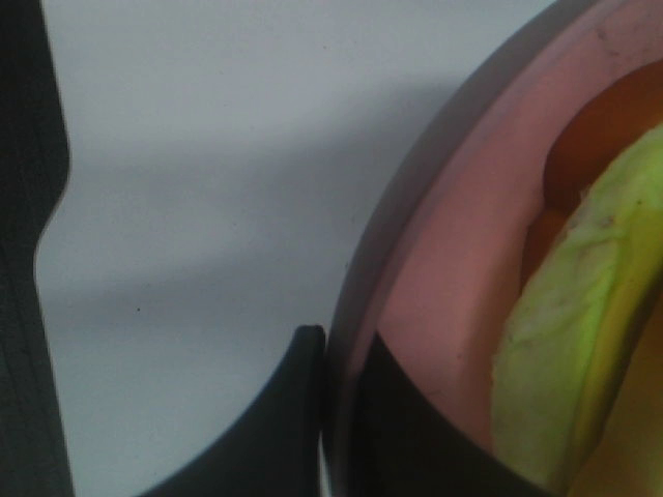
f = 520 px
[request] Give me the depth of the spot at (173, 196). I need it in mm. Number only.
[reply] 264
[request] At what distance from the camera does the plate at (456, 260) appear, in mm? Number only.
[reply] 118
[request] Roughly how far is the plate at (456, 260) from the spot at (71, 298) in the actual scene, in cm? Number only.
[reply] 21.7
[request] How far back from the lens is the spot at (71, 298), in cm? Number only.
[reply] 26.3
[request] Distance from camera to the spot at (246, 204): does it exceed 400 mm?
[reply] no
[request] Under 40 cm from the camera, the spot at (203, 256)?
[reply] yes
